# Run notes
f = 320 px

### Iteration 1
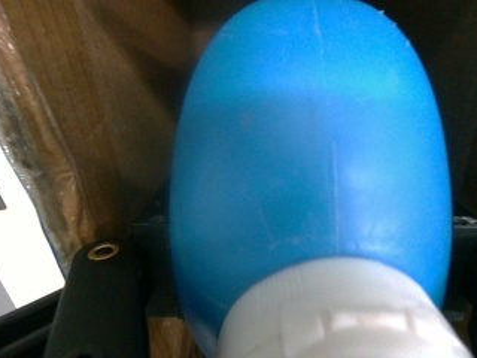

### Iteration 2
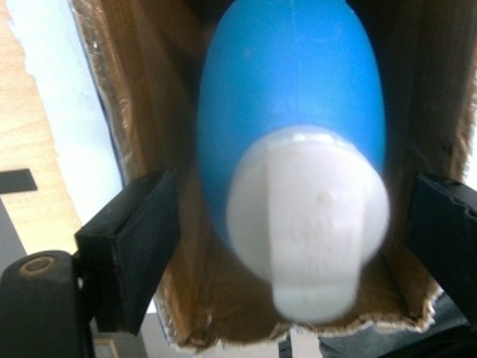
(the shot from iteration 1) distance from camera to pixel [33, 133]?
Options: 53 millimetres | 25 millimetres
53 millimetres
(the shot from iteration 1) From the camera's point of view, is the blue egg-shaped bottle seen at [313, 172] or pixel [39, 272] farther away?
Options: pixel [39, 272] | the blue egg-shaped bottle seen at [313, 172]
pixel [39, 272]
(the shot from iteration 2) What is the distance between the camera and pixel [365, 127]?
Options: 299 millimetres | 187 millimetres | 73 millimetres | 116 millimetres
73 millimetres
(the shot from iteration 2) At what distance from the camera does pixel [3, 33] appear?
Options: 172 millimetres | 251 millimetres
251 millimetres
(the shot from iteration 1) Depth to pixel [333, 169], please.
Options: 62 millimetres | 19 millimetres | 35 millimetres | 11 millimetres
62 millimetres
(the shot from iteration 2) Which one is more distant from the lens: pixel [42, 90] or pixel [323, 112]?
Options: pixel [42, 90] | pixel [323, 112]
pixel [42, 90]
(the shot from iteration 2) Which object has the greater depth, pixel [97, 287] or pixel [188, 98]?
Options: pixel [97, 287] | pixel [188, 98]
pixel [188, 98]
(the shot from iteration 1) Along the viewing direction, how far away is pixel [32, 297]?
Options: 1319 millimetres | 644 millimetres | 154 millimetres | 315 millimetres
315 millimetres
